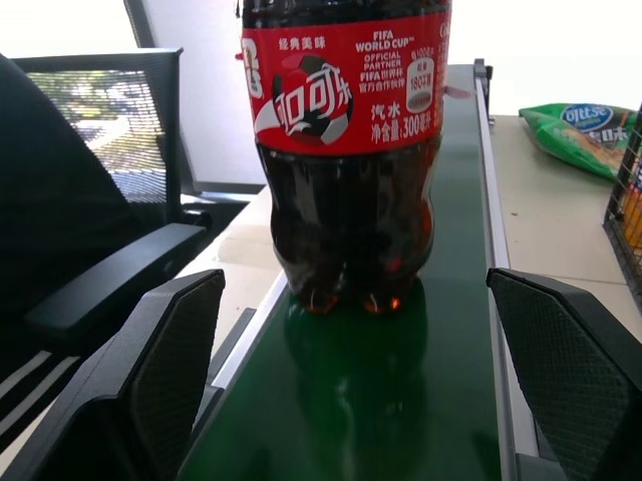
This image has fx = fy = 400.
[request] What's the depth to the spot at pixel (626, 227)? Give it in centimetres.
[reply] around 29.3 centimetres
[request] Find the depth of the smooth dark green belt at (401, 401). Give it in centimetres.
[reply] around 11.7 centimetres
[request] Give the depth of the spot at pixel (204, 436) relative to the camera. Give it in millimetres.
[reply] around 113 millimetres
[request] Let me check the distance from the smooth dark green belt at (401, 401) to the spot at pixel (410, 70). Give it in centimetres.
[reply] around 9.5 centimetres
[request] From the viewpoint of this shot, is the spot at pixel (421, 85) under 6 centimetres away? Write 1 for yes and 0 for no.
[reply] 0
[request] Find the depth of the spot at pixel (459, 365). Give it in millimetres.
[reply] around 126 millimetres
